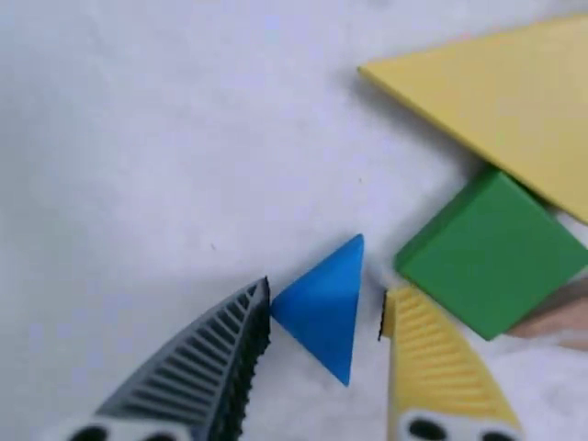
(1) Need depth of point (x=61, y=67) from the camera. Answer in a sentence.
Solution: Relative to the camera, point (x=61, y=67) sits at a depth of 4.1 in.
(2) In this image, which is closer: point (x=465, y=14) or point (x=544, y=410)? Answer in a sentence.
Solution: Weighing point (x=465, y=14) against point (x=544, y=410) for camera distance, the nearer is point (x=465, y=14).
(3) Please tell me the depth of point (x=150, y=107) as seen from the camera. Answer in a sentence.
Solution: Seen from the camera, point (x=150, y=107) lies at a depth of 4.2 in.
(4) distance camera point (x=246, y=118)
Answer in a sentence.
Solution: The z-distance from the camera to point (x=246, y=118) is 4.1 in.
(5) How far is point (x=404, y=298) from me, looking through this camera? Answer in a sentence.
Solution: From where the picture was taken, point (x=404, y=298) is about 4.4 in away.
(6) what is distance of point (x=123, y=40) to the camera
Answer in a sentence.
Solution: Point (x=123, y=40) appears at a camera distance of 4.0 in.
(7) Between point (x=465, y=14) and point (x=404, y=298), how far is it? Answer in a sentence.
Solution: Measured point to point, point (x=404, y=298) and point (x=465, y=14) are 2.8 in apart.
